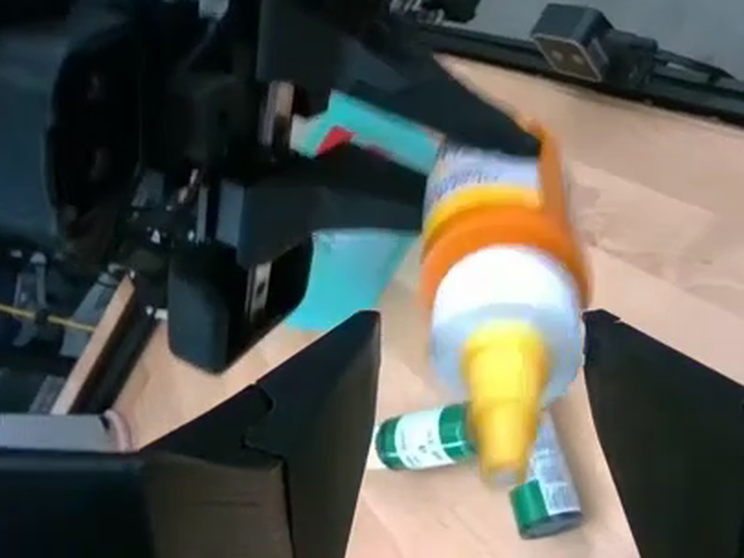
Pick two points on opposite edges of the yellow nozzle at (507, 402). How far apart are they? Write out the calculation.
Physical size ≈ 1.2 cm
Edge pixels: (469, 402), (539, 402)
Apparent size = 539 - 469 = 70 px
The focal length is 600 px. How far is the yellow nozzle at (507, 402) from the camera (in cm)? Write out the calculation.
Depth = focal length × physical size / apparent size = 600 × 1.2 / 70 = 10.3 cm
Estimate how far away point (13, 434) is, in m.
0.625
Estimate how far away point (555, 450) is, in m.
0.321
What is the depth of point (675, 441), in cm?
7.3
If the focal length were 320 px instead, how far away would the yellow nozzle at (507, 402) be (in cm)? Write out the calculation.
Depth = focal length × physical size / apparent size = 320 × 1.2 / 70 = 5.5 cm
